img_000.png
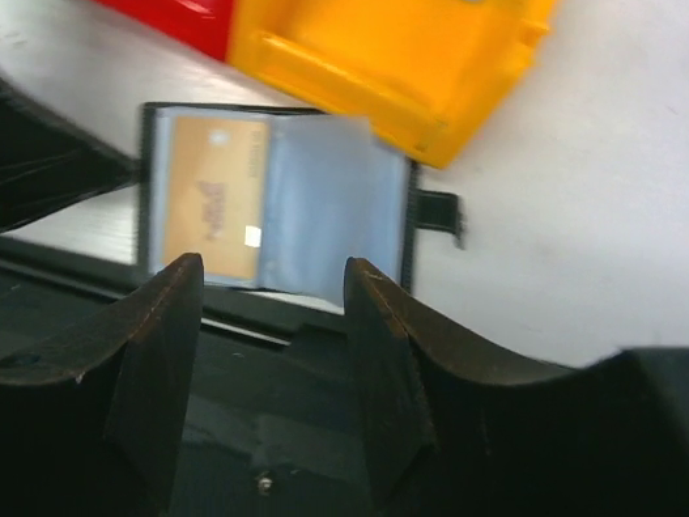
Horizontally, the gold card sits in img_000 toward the left.
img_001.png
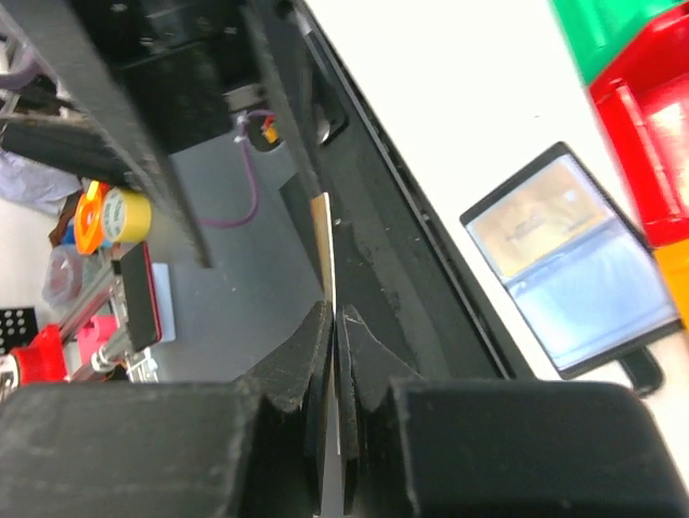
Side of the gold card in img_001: right.
